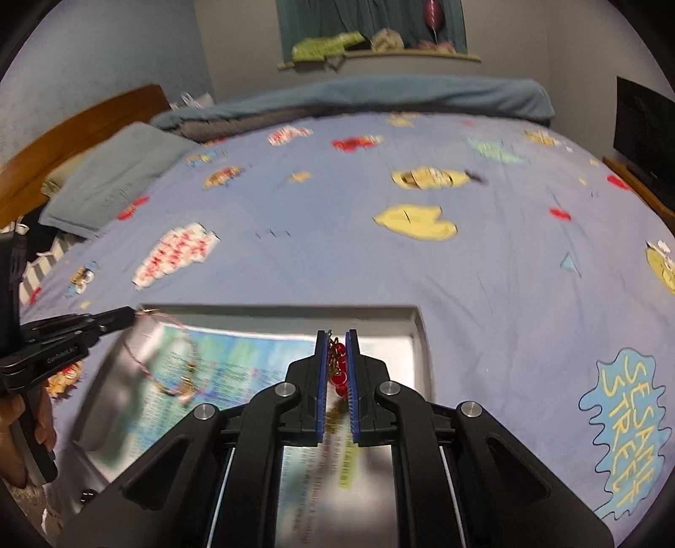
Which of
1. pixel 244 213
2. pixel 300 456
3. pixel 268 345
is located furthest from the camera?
pixel 244 213

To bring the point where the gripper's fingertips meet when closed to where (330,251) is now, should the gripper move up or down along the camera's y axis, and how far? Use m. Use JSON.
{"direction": "up", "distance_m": 0.065}

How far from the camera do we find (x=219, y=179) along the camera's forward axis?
57.3 centimetres

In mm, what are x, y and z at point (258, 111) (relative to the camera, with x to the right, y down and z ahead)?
(-312, -690, 890)

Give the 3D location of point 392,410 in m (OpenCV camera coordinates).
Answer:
(0.017, 0.039, 0.068)

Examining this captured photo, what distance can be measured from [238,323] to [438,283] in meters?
0.183

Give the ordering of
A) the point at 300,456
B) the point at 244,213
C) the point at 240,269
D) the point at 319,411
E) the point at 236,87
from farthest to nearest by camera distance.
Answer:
the point at 236,87, the point at 244,213, the point at 240,269, the point at 300,456, the point at 319,411

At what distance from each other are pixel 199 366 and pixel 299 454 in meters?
0.125

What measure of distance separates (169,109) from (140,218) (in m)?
1.390

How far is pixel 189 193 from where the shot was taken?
556 millimetres

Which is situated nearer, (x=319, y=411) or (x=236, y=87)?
(x=319, y=411)

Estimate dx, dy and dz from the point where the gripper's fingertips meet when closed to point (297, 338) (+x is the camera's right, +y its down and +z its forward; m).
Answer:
(-0.031, 0.014, 0.078)

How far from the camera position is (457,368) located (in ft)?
0.531

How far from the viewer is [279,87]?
5.649 feet

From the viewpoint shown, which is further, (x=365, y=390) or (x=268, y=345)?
(x=268, y=345)

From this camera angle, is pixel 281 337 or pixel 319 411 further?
pixel 281 337

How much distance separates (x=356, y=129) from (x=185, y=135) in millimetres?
855

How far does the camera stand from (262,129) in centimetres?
89.5

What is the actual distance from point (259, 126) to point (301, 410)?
110.6 cm

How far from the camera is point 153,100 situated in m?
1.072

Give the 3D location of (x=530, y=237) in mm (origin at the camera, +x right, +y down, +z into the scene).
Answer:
(235, -47, 241)

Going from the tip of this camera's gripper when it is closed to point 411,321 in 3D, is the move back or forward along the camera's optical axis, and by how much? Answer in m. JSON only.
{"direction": "forward", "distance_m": 0.045}

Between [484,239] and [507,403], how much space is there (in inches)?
7.25

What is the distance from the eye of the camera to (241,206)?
43.0 centimetres

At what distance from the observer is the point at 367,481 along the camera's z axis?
118 mm

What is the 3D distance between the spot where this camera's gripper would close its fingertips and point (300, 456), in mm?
83

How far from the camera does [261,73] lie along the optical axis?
5.345ft
